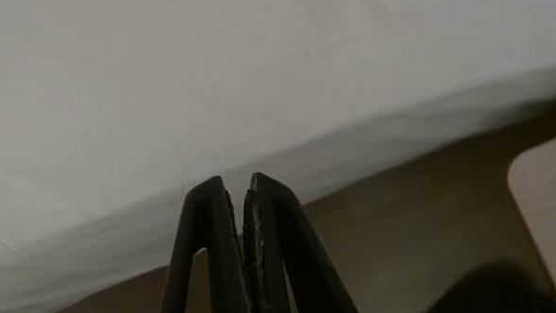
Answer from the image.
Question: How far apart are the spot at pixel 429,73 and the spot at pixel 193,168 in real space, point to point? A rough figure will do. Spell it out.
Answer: sixteen centimetres

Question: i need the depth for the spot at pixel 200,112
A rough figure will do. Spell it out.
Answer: forty-one centimetres

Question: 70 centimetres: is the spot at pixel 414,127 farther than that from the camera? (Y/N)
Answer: N

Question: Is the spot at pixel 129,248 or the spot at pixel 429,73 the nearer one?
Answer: the spot at pixel 429,73

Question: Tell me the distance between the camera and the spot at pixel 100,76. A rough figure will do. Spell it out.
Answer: forty-two centimetres

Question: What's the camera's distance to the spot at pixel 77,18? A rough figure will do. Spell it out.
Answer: forty-two centimetres

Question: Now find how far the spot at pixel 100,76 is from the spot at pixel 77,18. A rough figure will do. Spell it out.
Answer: four centimetres

